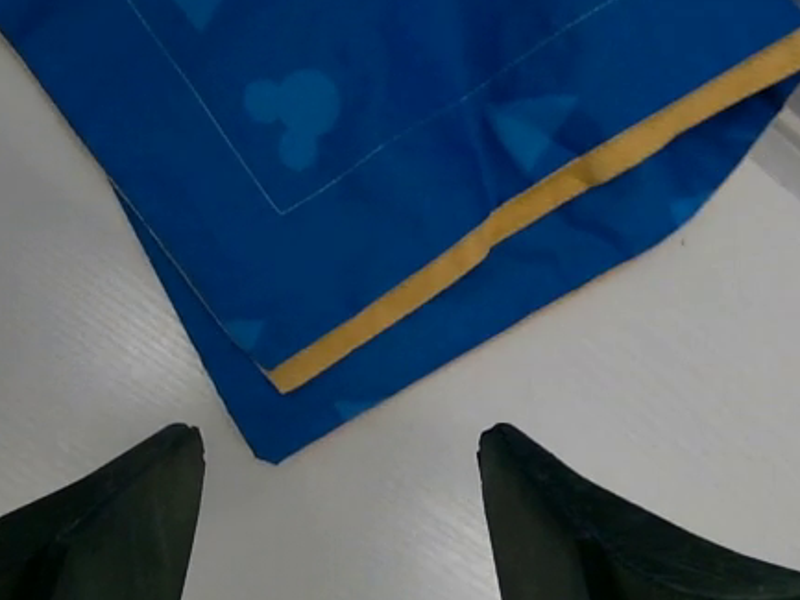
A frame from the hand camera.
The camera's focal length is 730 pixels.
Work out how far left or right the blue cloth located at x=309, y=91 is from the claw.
left: 1.6 cm
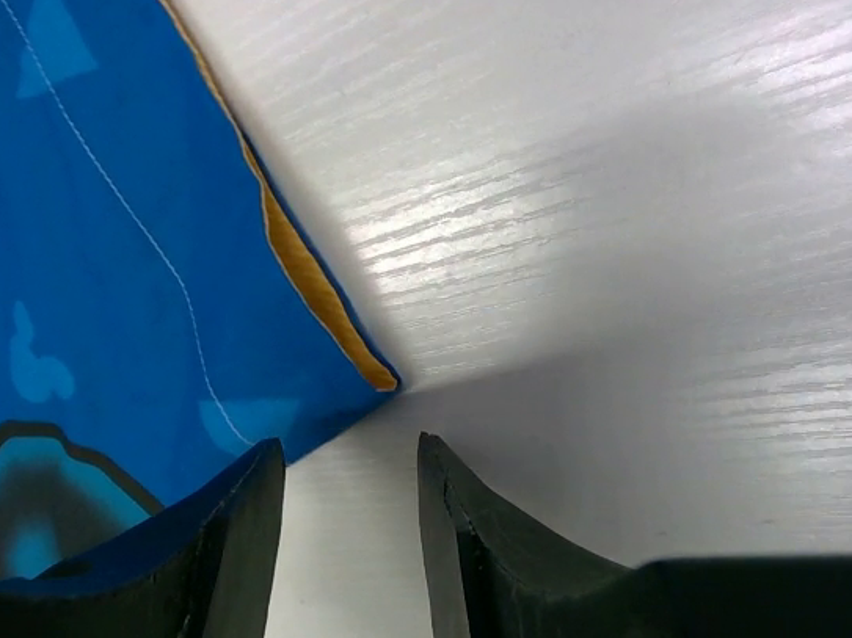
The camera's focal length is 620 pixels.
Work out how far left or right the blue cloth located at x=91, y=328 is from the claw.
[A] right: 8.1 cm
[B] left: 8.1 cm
[B] left: 8.1 cm
